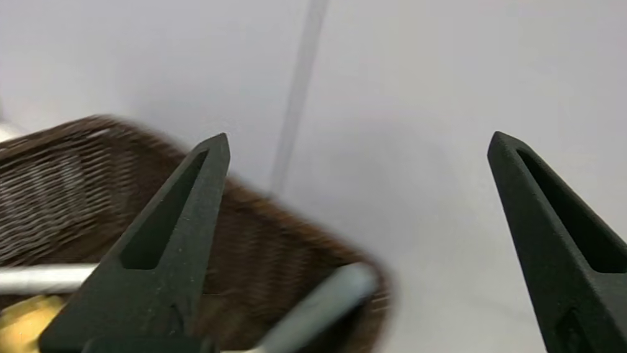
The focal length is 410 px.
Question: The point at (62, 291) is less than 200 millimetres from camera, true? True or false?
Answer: false

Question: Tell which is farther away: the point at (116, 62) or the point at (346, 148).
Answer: the point at (116, 62)

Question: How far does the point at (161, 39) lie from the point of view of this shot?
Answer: 353 millimetres

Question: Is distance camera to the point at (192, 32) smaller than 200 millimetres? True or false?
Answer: false

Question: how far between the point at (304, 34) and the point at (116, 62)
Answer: 205 millimetres

